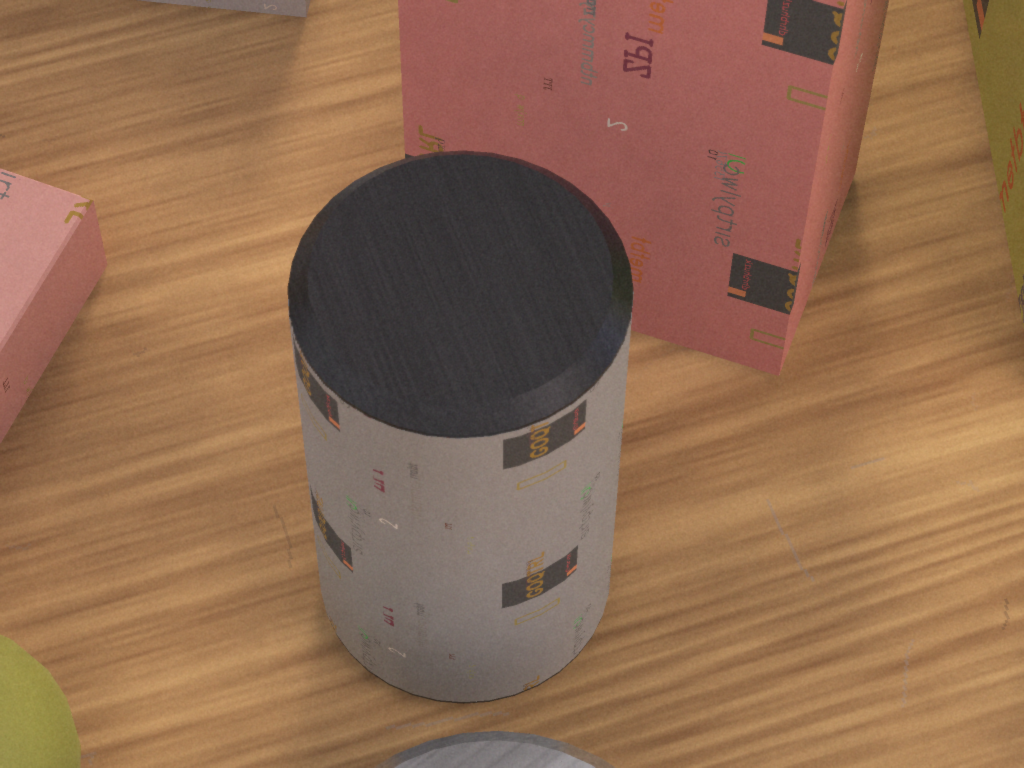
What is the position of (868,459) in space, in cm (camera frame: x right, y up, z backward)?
(8.4, -1.8, -61.1)

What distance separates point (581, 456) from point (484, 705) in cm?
9.7

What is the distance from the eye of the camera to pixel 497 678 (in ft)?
1.847

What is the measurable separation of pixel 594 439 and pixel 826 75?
92 millimetres

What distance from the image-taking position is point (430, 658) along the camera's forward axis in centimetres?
55.5

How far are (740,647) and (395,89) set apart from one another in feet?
0.592

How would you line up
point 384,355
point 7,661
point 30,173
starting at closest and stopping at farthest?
1. point 384,355
2. point 7,661
3. point 30,173

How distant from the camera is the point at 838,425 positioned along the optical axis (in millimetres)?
616

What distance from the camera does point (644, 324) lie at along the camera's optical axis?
62.5cm

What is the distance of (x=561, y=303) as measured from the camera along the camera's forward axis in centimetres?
48.7

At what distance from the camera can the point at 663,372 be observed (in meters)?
0.624

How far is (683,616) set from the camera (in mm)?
588

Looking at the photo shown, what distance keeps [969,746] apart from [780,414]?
9.4cm

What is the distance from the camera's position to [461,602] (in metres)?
0.531

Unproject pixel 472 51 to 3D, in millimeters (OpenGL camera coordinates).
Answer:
(-9, 72, -563)

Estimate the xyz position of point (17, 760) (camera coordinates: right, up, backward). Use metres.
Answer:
(-0.099, -0.075, -0.517)

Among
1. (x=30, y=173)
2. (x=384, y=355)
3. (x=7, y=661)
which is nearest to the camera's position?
(x=384, y=355)

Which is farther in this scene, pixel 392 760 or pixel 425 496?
pixel 392 760

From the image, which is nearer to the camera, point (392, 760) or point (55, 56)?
point (392, 760)

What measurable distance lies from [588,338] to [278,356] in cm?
15.9

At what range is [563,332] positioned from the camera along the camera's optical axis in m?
0.483

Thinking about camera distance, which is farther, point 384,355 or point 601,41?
point 601,41

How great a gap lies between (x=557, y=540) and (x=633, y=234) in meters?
0.101
